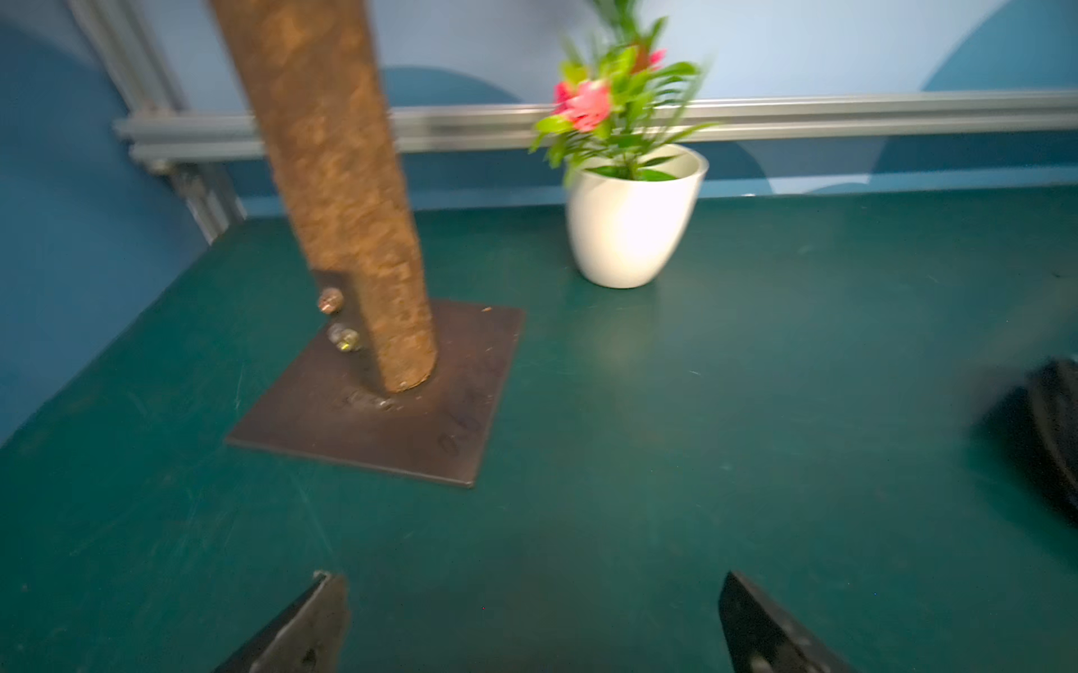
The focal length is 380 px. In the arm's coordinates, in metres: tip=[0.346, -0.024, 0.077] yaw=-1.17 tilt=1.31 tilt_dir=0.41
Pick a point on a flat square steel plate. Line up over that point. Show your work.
Flat square steel plate: pixel (461, 419)
Where the gripper would land: (540, 634)
Gap right in the picture ≈ -0.041 m
Gap up in the picture ≈ 0.092 m
Picture right, in the arm's axes = (cos(yaw), sin(yaw)) = (cos(-1.17), sin(-1.17)) = (0.390, -0.921)
Picture up, in the arm's axes = (-sin(yaw), cos(yaw)) = (0.921, 0.390)
Move = gap right × picture right + gap up × picture up = -0.041 × (0.390, -0.921) + 0.092 × (0.921, 0.390) = (0.069, 0.074) m
Target = tip + move = (0.346, -0.024) + (0.069, 0.074) = (0.415, 0.050) m
Length of the move = √(0.069² + 0.074²) = 0.101 m
Lined up already (within 0.02 m)? 0.101 ≥ 0.02, so no
